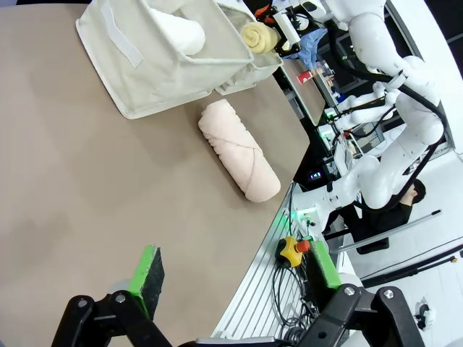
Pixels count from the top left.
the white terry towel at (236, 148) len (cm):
21.0
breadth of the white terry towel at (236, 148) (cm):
7.5
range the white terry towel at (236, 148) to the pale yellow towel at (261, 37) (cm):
26.7
